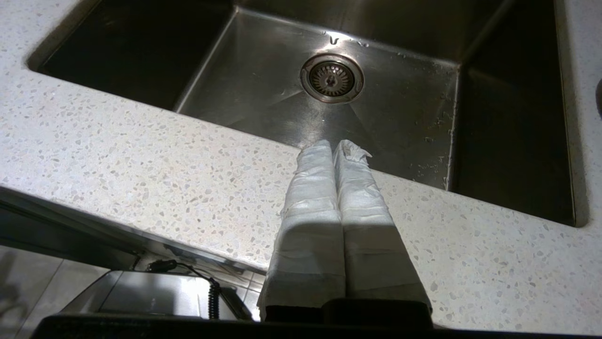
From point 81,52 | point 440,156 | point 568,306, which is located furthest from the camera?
point 440,156

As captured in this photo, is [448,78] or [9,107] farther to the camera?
[448,78]

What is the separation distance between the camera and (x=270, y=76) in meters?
0.558

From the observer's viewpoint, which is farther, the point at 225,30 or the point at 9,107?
the point at 225,30

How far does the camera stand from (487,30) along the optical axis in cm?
51.4

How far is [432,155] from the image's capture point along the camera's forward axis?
1.645ft

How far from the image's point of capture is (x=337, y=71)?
57.2cm

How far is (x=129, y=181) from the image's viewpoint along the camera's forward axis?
0.224m

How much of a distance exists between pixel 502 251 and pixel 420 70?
457 mm

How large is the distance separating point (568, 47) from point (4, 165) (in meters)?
0.528

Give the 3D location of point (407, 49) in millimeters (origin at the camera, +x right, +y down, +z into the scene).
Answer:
(207, -240, 596)

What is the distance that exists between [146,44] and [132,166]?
0.842 feet

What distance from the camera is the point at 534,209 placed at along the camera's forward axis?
29.0 centimetres

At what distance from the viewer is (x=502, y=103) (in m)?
0.408

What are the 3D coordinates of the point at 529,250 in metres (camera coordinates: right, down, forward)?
(0.164, 0.057, 0.216)

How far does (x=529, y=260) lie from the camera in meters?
0.214

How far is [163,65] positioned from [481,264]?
46.7 cm

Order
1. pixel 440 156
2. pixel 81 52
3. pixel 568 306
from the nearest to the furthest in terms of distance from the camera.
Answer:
1. pixel 568 306
2. pixel 81 52
3. pixel 440 156

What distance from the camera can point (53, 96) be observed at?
9.78 inches

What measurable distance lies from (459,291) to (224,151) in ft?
0.644

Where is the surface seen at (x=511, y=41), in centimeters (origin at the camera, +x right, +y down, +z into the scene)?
(30.4, -18.9, 43.5)

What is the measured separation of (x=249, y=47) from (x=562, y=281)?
56.6 centimetres
